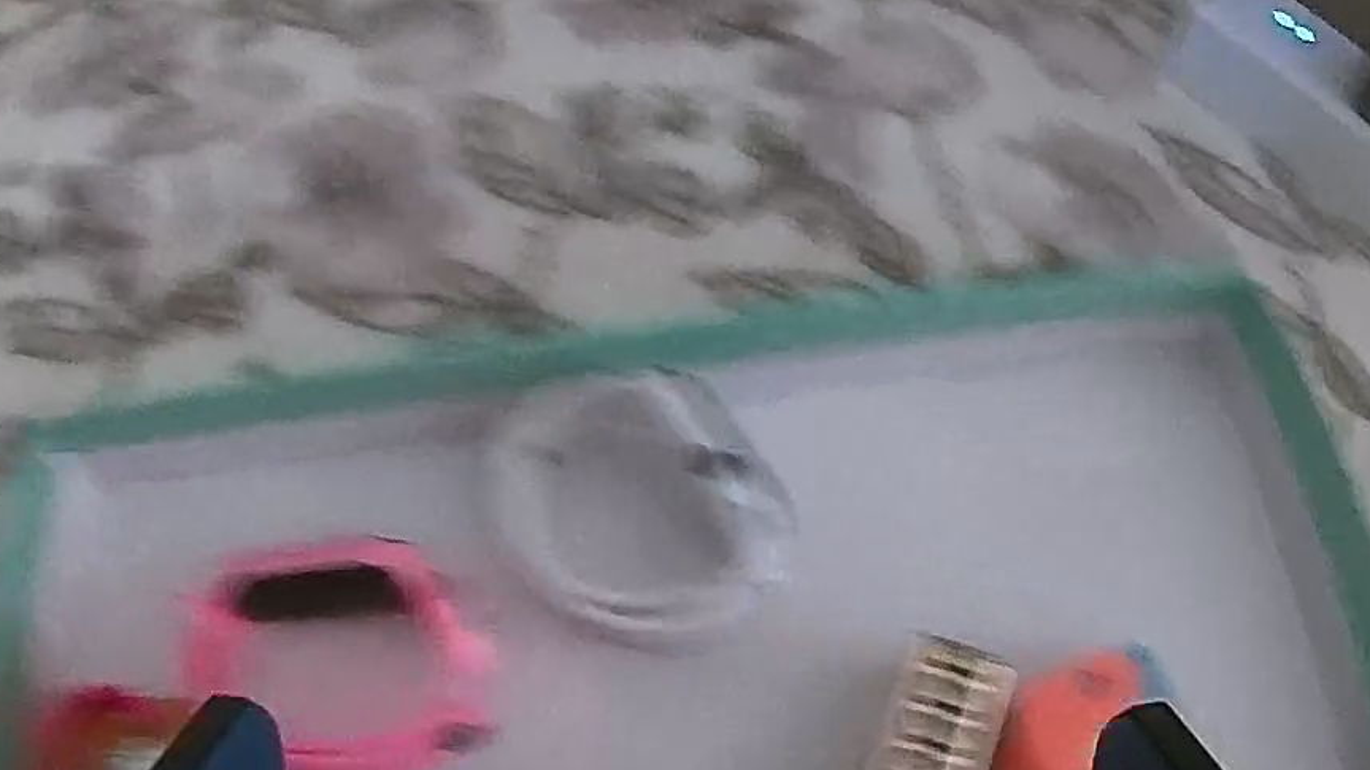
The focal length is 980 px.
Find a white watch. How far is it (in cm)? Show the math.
Position in the image: (638, 523)
Edges: (529, 585), (737, 427)
Size in pixels = √((737 − 529)² + (585 − 427)²) = 261 px
Physical size ≈ 5.0 cm
Depth = focal length × physical size ÷ size in pixels = 980 × 5.0 ÷ 261 = 18.8 cm
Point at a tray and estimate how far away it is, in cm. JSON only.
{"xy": [1345, 507], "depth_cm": 17.6}
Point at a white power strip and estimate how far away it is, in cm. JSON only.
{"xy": [1313, 102], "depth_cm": 24.1}
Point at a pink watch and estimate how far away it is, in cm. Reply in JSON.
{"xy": [345, 650], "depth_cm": 19.3}
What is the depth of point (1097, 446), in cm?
21.2
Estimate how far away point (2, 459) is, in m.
0.223
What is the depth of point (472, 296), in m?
0.243
